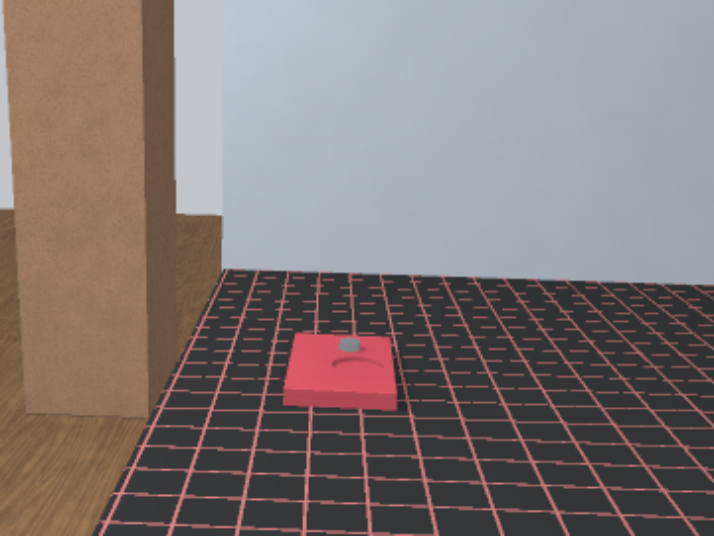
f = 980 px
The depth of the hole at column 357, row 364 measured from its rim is 0.4 cm.
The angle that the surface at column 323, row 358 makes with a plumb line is 89 deg.
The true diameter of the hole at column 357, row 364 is 4.6 cm.
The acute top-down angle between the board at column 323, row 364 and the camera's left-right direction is 90 deg.
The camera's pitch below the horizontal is 12 deg.
